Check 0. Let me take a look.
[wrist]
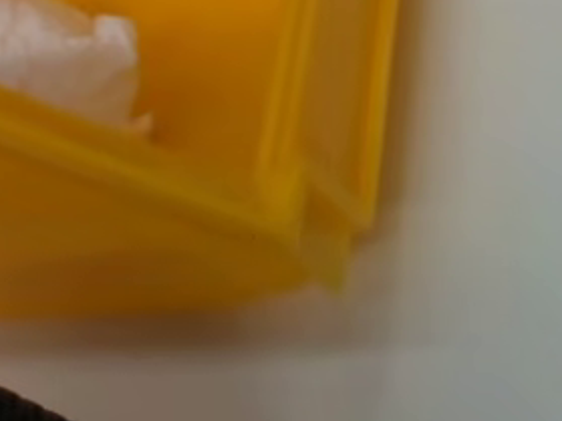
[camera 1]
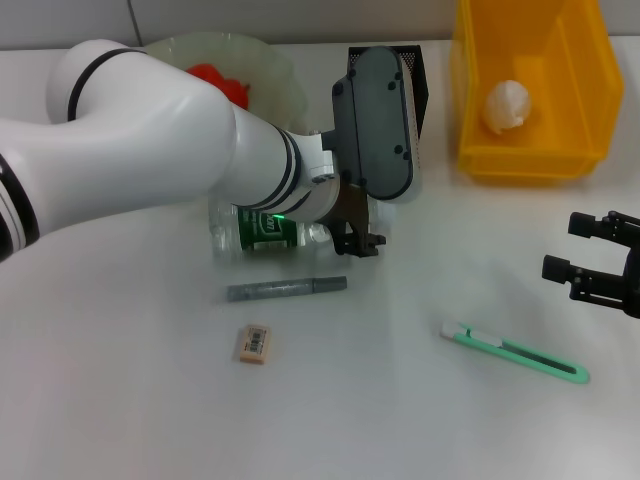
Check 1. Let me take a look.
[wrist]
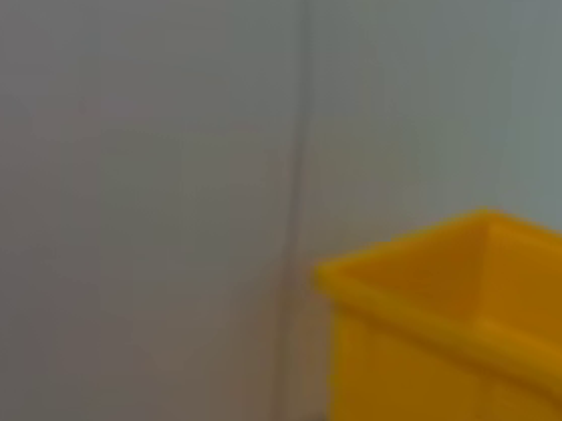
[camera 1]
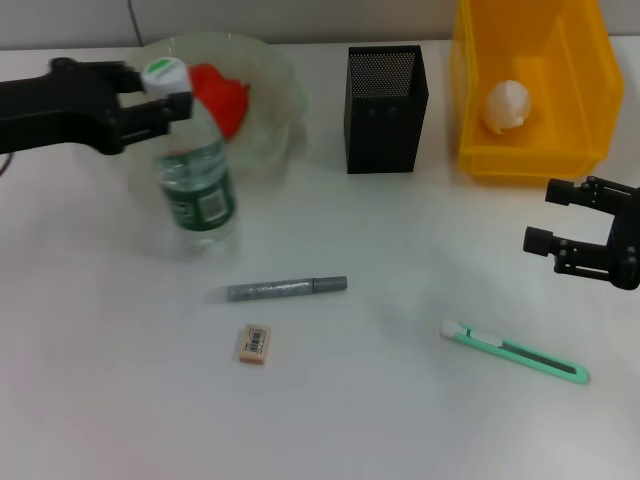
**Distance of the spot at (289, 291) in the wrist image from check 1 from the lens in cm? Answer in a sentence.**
In camera coordinates, the spot at (289, 291) in the wrist image from check 1 has a depth of 60.2 centimetres.

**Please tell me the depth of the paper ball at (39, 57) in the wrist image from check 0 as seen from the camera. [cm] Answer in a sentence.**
Measured from the camera, the paper ball at (39, 57) in the wrist image from check 0 is 28.7 centimetres away.

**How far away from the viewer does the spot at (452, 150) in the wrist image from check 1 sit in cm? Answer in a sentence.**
From the lens, the spot at (452, 150) in the wrist image from check 1 is about 68.1 centimetres away.

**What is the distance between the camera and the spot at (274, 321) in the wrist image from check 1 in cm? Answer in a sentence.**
The distance between the lens and the spot at (274, 321) in the wrist image from check 1 is 60.0 centimetres.

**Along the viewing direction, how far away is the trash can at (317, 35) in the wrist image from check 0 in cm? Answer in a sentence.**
The picture puts the trash can at (317, 35) in the wrist image from check 0 at a depth of 23.0 centimetres.

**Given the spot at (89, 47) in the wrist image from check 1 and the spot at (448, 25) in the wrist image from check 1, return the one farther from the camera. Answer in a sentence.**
Between the spot at (89, 47) in the wrist image from check 1 and the spot at (448, 25) in the wrist image from check 1, the more distant from the lens is the spot at (448, 25) in the wrist image from check 1.

